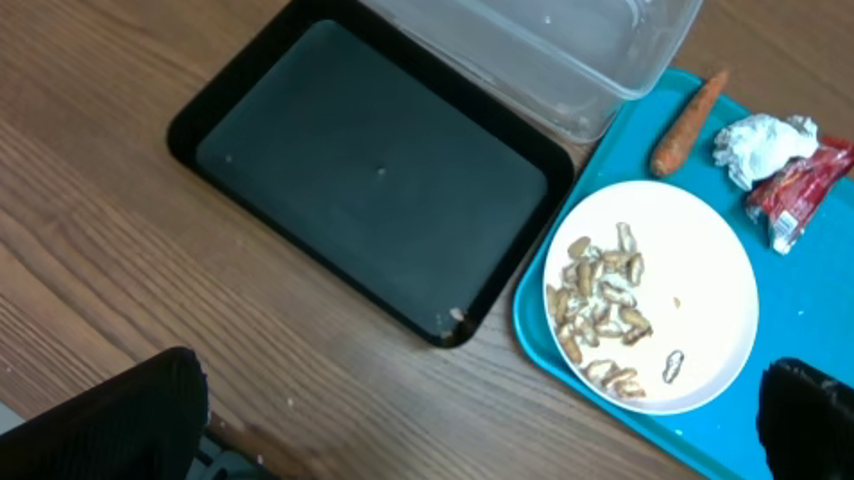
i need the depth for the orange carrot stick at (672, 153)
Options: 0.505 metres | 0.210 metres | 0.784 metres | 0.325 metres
0.505 metres
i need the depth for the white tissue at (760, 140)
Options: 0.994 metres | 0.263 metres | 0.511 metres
0.511 metres
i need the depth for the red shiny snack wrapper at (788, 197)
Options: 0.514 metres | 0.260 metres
0.514 metres
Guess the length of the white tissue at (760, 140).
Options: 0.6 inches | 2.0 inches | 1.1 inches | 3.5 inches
3.5 inches
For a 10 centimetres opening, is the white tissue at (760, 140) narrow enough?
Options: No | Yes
Yes
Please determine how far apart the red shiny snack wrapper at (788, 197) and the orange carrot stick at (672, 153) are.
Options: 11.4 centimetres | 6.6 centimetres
11.4 centimetres
